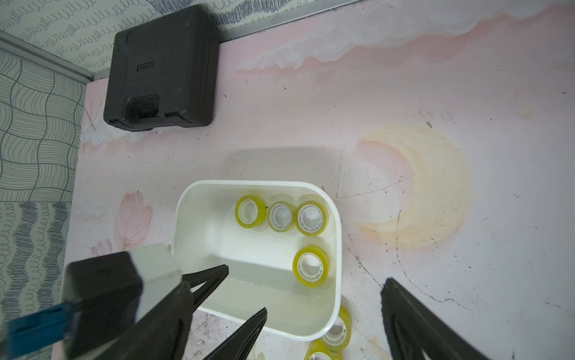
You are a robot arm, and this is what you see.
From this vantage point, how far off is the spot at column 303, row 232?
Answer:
Close to 28.3 cm.
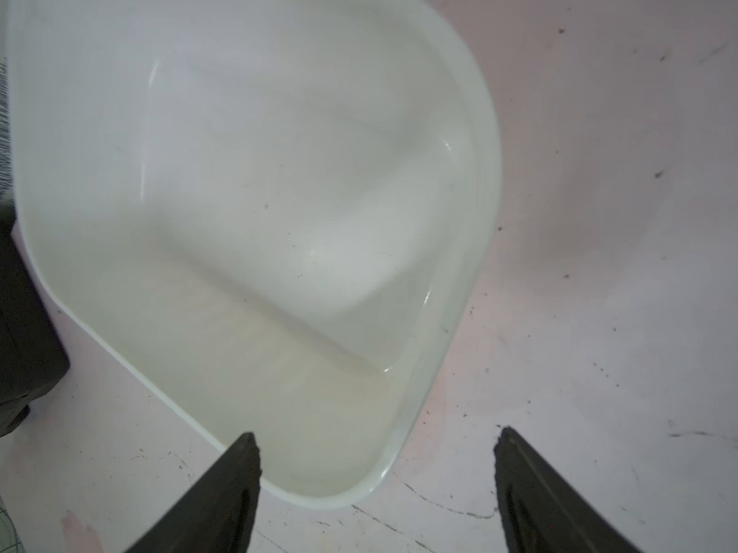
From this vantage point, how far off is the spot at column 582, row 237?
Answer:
Close to 12.4 cm.
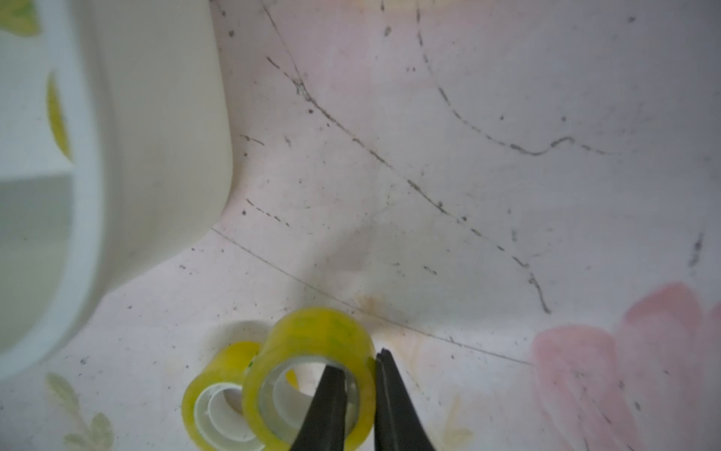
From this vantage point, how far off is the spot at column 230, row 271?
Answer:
Close to 11.8 cm.
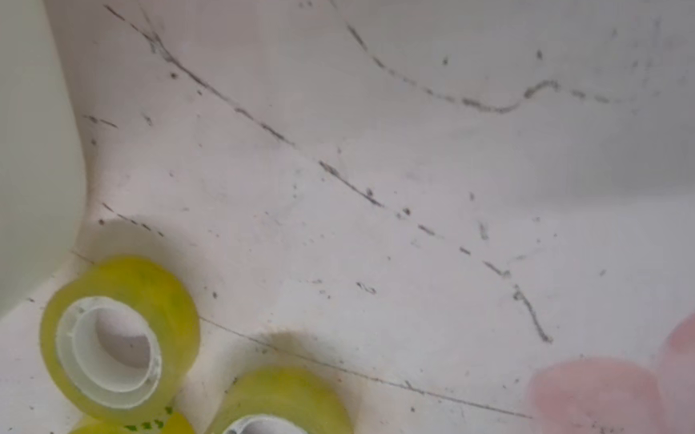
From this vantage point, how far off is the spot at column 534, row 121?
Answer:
Close to 14.4 cm.
